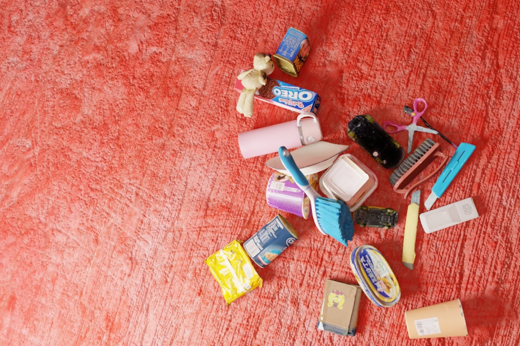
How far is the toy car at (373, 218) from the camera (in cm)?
110.7
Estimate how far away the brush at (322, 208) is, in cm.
101.8
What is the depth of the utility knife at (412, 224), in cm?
110.5
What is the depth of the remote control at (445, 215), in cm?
109.6
